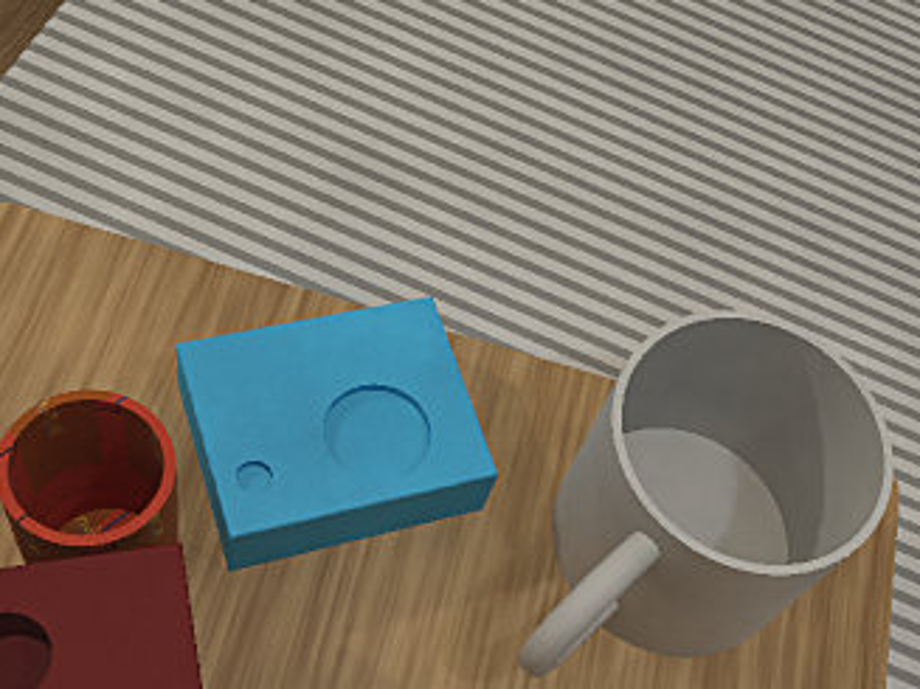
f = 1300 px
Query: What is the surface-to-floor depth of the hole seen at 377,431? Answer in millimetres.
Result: 4
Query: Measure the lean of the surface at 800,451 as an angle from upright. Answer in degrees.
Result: 0
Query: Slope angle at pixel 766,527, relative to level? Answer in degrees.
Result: 1
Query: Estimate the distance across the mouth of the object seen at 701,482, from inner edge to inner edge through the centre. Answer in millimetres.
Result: 77
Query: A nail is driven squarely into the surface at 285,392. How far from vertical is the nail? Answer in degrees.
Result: 0
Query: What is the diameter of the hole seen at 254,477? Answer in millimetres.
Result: 11
